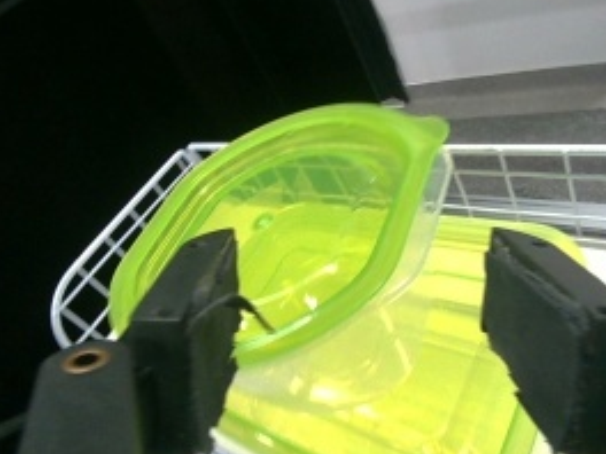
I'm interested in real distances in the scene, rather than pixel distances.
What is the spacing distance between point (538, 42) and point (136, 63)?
1.234 metres

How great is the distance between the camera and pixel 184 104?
4.460ft

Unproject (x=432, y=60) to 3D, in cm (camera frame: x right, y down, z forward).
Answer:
(47.7, -61.0, 182.2)

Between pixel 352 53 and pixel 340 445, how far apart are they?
1754 millimetres

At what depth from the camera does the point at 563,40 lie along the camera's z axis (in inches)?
60.82

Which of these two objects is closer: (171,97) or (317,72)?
(171,97)

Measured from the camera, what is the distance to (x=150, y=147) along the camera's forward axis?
1305 mm

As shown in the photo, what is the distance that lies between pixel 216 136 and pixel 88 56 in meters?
0.401

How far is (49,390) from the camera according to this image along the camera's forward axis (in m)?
0.063

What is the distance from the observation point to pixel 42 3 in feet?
3.453

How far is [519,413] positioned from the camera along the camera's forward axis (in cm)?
13.1

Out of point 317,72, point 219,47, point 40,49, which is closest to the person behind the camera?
point 40,49

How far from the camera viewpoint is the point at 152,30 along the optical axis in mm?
1251

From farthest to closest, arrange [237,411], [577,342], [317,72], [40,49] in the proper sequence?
[317,72]
[40,49]
[237,411]
[577,342]

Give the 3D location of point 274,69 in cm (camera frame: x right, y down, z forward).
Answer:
(-8.6, -48.0, 153.9)

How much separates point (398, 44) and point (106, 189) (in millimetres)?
1180

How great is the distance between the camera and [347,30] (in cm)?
171.6

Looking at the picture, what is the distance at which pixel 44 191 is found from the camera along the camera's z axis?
112.7 cm

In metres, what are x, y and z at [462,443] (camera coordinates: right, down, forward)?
(0.045, 0.062, 0.139)

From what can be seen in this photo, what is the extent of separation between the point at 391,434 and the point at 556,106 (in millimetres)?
1643

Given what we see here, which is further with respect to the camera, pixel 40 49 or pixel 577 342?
pixel 40 49

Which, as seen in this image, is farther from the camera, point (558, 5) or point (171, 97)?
point (558, 5)

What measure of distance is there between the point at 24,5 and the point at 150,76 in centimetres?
31.1
